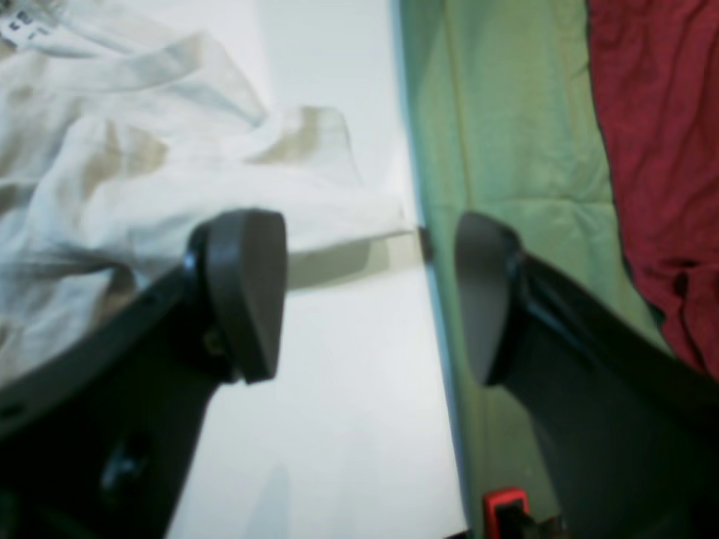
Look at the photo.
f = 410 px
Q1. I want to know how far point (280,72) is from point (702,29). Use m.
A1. 0.421

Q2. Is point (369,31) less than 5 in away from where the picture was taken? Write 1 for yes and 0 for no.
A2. 0

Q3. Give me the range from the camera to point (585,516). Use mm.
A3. 68

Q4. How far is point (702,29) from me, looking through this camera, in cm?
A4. 38.9

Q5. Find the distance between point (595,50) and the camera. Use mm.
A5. 339

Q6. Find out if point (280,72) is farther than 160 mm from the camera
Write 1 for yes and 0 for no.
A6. 1

